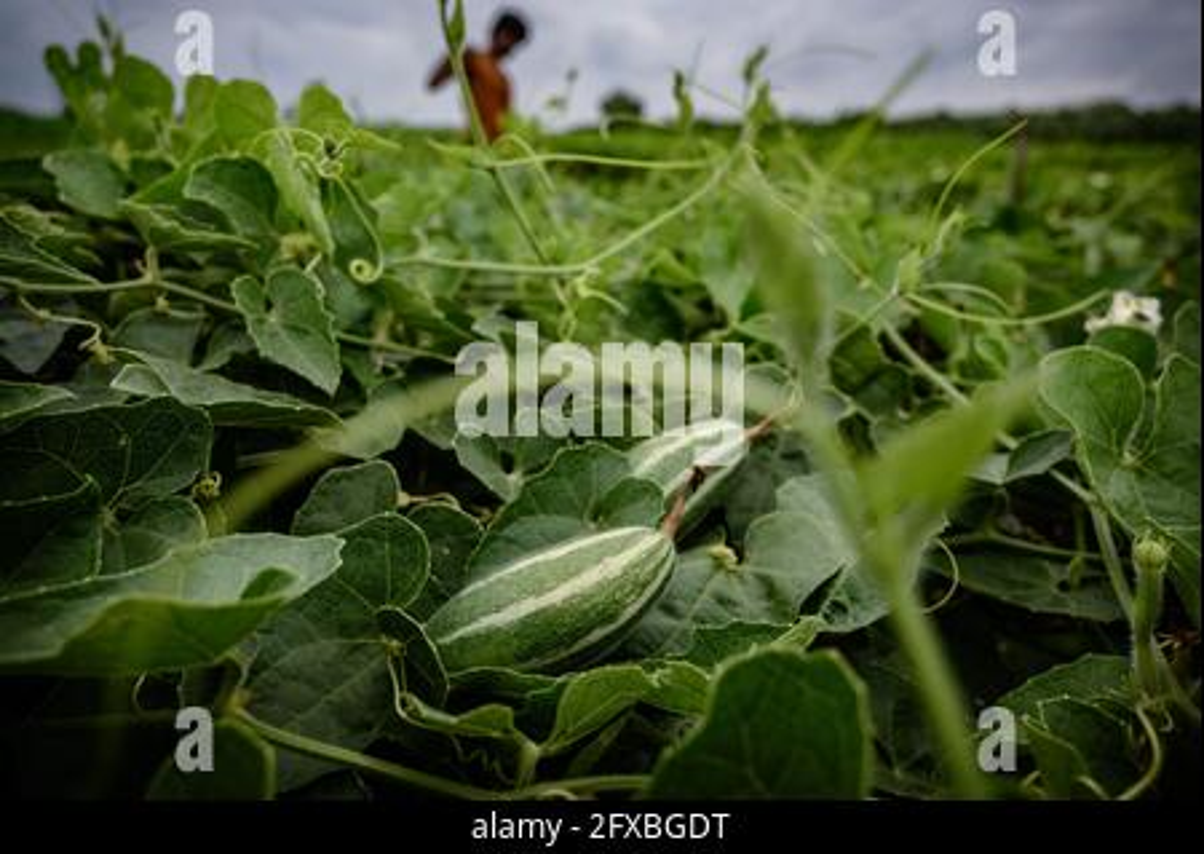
the striped green gourd at (555,603) measured width - 1.4 inches.
the green leaf at (338,646)/the white flower closer to camera - The green leaf.
